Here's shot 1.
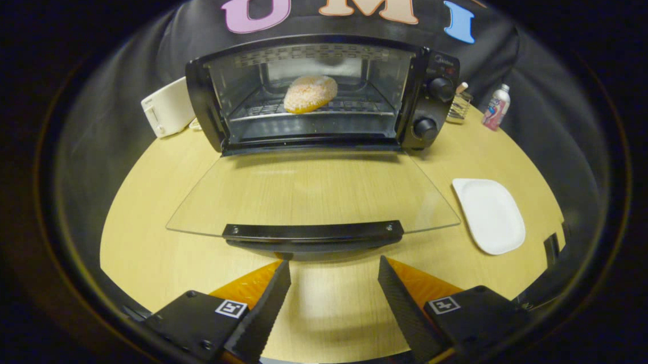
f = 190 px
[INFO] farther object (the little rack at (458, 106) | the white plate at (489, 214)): the little rack
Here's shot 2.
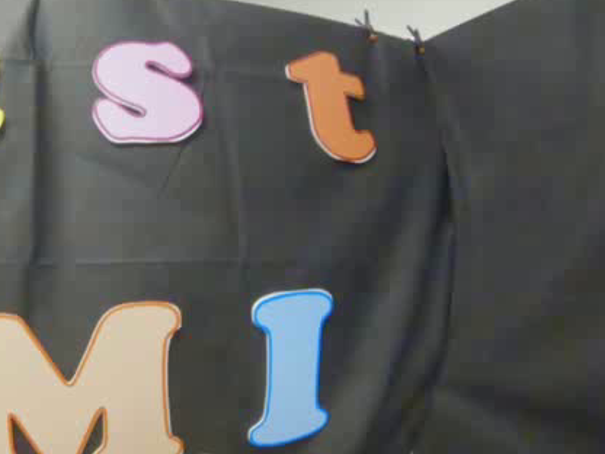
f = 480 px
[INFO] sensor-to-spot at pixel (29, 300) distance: 58 centimeters
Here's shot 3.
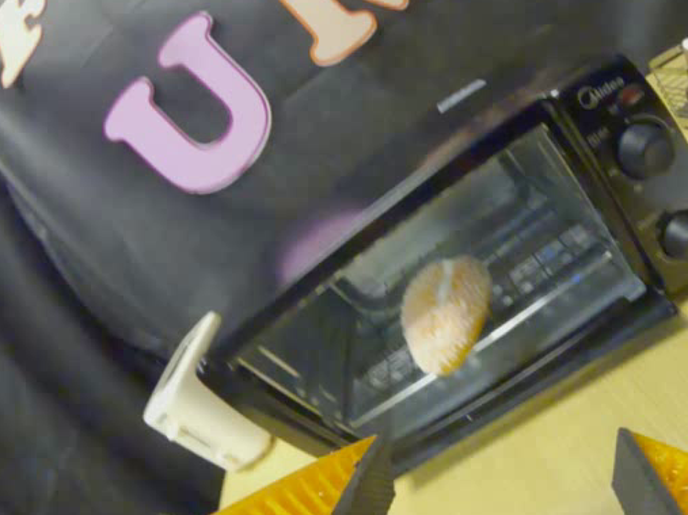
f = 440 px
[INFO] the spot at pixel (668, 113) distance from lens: 19 centimeters
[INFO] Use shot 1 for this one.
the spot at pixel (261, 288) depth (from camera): 9 centimeters
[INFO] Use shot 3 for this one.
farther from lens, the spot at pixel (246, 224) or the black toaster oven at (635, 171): the spot at pixel (246, 224)
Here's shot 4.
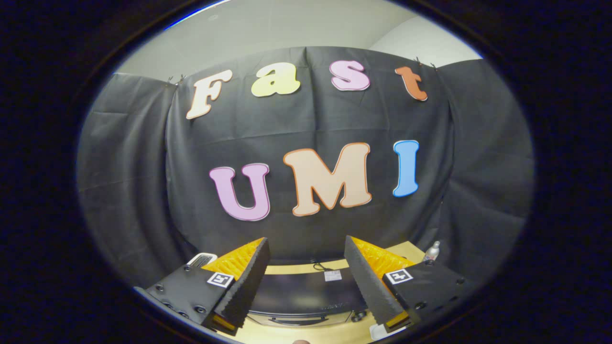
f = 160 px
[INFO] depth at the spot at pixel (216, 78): 58 centimeters
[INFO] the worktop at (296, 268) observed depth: 67 centimeters
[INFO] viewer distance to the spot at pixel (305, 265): 69 centimeters
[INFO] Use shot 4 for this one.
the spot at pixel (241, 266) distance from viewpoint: 8 centimeters
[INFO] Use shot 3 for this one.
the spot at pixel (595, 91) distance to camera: 19 centimeters
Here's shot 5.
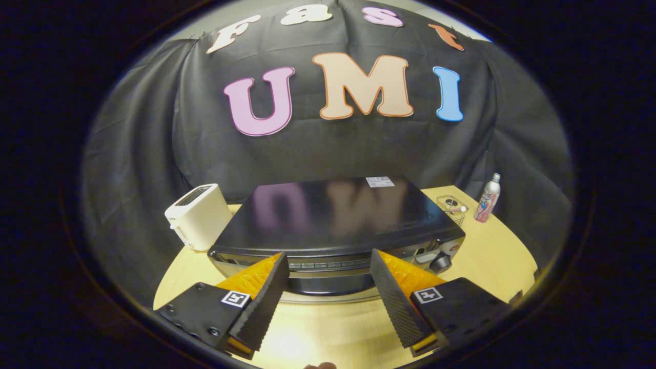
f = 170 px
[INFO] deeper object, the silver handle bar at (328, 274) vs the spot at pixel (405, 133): the spot at pixel (405, 133)
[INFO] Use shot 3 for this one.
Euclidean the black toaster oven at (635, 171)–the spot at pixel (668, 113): 5 centimeters
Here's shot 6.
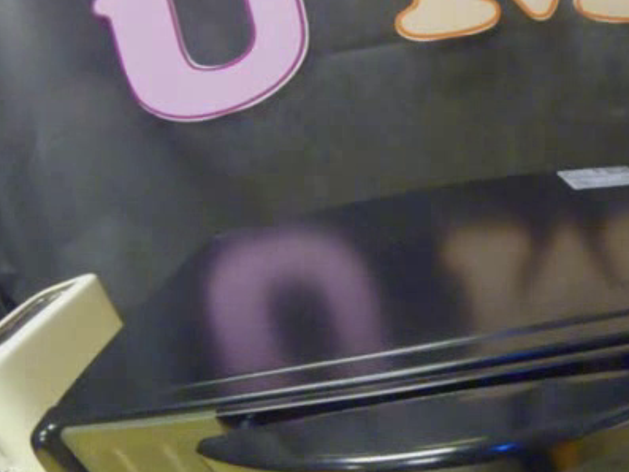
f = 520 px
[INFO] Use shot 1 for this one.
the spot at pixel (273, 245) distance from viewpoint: 16 centimeters
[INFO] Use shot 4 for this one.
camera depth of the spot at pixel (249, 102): 60 centimeters
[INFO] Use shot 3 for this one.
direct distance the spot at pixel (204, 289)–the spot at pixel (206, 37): 54 centimeters
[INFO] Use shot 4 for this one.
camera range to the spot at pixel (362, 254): 10 centimeters
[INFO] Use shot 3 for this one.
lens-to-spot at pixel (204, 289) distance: 89 centimeters
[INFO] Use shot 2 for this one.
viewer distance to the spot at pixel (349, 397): 85 centimeters
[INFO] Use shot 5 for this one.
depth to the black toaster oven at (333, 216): 23 centimeters
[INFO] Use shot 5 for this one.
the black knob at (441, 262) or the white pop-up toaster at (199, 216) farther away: the white pop-up toaster
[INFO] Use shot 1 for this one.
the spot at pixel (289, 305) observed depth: 14 centimeters
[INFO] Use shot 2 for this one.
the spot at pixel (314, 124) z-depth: 94 centimeters
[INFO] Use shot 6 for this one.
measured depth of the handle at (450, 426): 11 centimeters
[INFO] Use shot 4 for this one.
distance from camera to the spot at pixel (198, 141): 62 centimeters
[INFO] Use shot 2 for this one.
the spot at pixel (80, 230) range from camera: 64 centimeters
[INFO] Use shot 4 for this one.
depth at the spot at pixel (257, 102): 60 centimeters
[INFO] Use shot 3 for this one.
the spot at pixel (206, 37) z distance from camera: 64 centimeters
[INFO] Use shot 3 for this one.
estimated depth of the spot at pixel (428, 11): 59 centimeters
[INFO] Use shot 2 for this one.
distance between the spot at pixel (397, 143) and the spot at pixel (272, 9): 43 centimeters
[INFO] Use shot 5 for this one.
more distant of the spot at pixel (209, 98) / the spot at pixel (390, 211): the spot at pixel (209, 98)
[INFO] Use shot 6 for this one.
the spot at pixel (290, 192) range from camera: 67 centimeters
